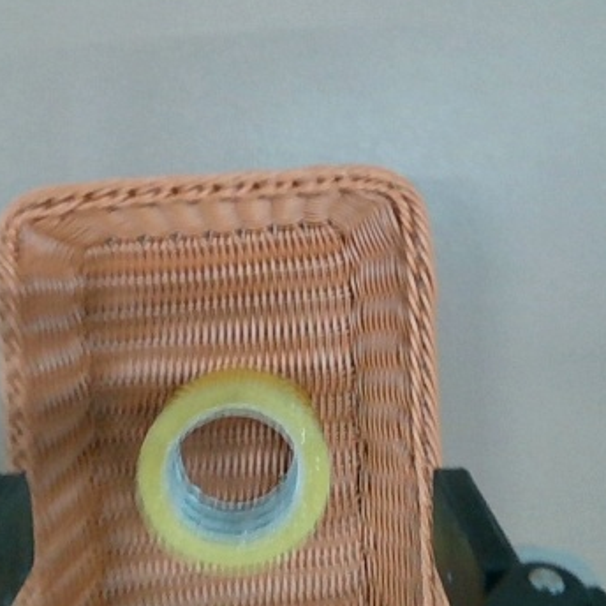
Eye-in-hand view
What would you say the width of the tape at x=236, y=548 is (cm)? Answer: around 11.6 centimetres
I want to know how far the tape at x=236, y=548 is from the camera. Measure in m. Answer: around 0.402 metres
